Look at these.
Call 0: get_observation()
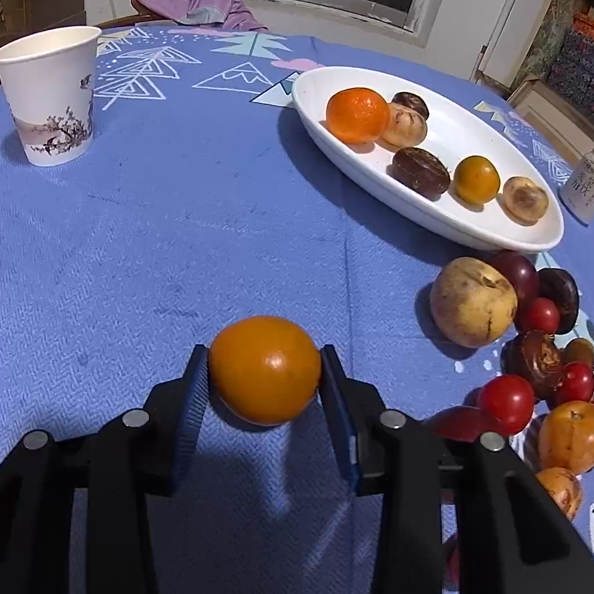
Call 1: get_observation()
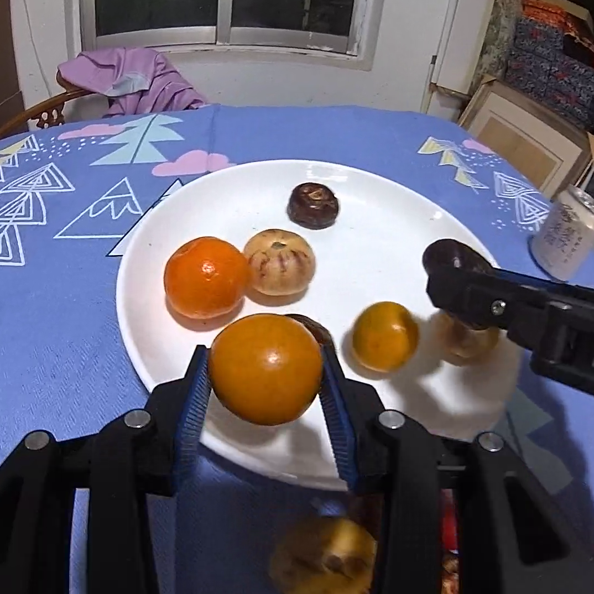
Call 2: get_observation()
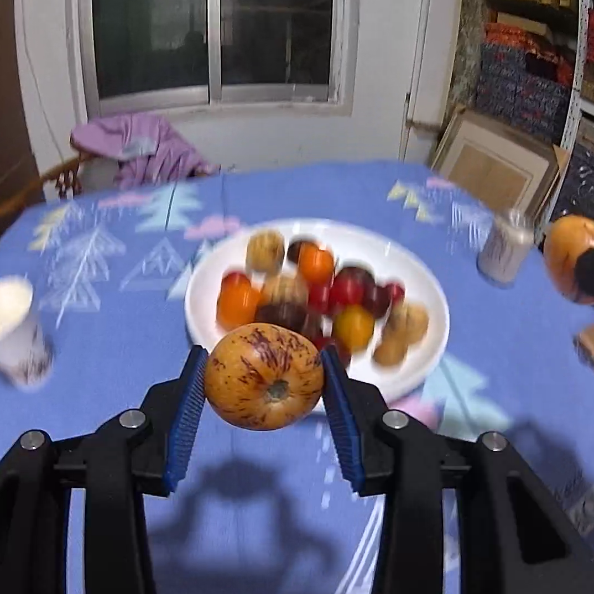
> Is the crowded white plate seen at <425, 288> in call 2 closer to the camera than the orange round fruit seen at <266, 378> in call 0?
No.
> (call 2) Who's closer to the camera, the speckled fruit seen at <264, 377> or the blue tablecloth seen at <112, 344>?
The speckled fruit.
